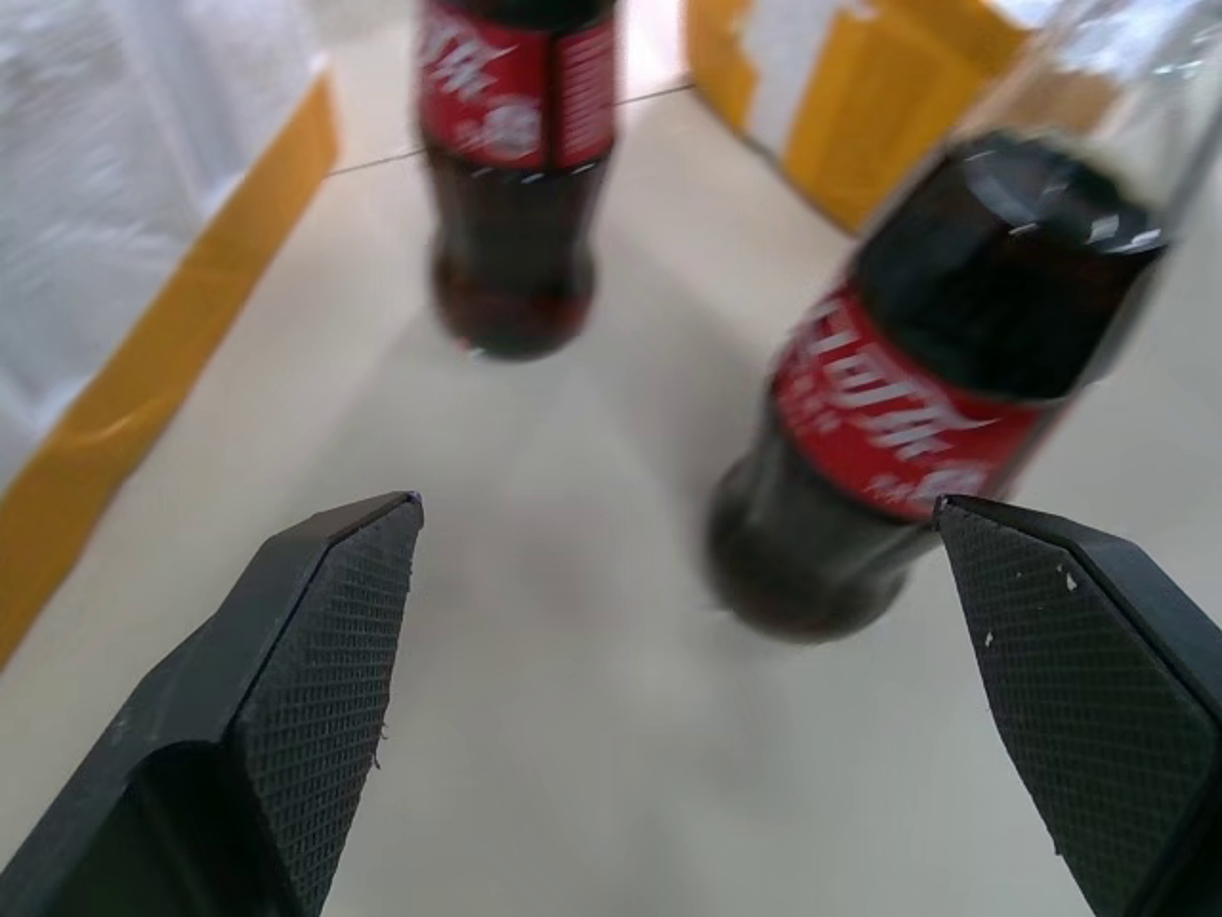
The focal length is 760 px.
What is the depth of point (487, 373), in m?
0.252
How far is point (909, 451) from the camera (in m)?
0.135
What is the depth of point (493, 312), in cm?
22.6
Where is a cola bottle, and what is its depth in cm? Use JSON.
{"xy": [516, 100], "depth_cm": 16.8}
